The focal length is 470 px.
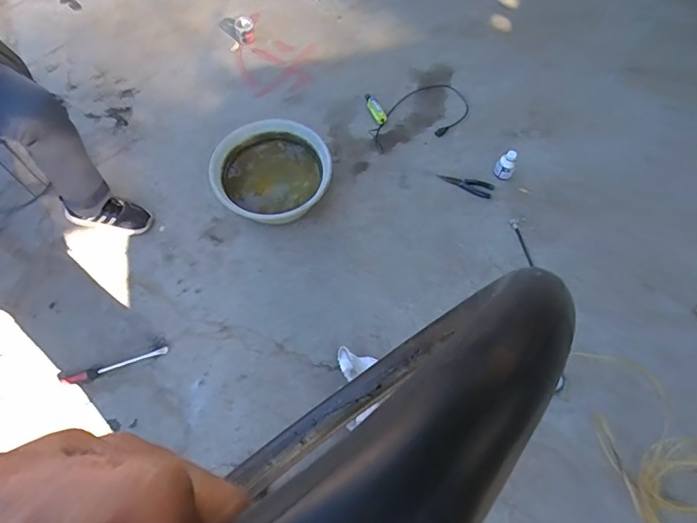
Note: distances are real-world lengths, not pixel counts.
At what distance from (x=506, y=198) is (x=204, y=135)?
106.8 centimetres

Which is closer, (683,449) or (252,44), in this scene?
(683,449)

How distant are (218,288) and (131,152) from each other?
635 millimetres

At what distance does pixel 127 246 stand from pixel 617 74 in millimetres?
1821

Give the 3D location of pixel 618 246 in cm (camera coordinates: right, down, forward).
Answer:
(84.4, -4.6, 146.5)

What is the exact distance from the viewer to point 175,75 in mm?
1805

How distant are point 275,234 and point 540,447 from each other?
3.174 feet

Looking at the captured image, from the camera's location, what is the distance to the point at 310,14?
189.8 centimetres

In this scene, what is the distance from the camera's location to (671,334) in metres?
1.362

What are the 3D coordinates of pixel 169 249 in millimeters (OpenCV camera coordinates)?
(-559, -39, 1463)

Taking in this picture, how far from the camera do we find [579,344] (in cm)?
154.4

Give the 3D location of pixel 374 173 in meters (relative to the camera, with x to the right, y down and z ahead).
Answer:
(0.086, -0.294, 1.575)

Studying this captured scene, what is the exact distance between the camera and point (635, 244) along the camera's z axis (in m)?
1.440

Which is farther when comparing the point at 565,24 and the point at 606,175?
the point at 565,24

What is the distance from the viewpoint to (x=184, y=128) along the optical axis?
1678 millimetres

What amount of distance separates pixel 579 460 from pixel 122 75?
1980mm

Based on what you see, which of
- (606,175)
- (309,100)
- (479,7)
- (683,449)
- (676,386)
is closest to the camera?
(683,449)

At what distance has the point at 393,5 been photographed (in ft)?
6.341

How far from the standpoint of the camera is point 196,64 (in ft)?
6.017

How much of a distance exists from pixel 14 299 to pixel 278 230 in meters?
0.807

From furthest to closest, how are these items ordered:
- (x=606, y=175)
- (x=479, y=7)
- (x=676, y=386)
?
(x=479, y=7) > (x=606, y=175) > (x=676, y=386)

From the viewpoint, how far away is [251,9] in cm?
189.2

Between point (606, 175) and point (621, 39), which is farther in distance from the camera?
point (621, 39)
